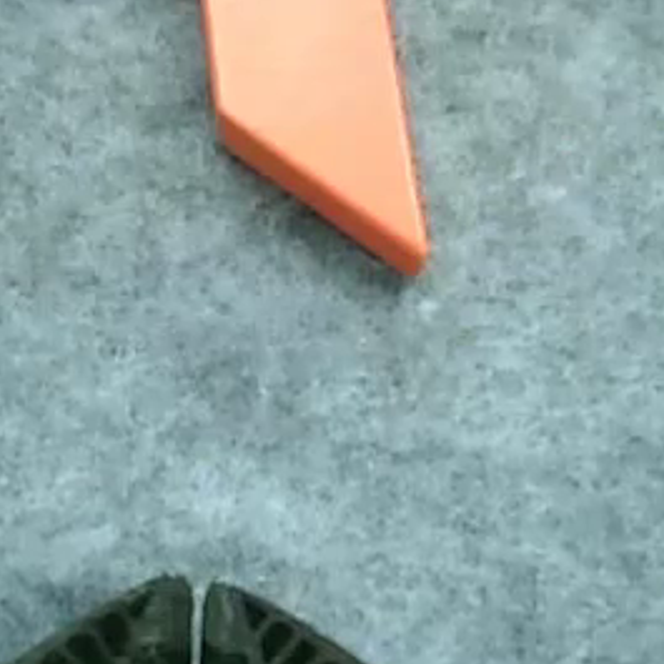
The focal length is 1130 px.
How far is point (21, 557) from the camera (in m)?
0.145
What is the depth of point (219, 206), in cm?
15.8
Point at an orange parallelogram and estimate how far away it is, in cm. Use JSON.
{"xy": [309, 41], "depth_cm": 15.5}
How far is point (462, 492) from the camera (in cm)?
14.6
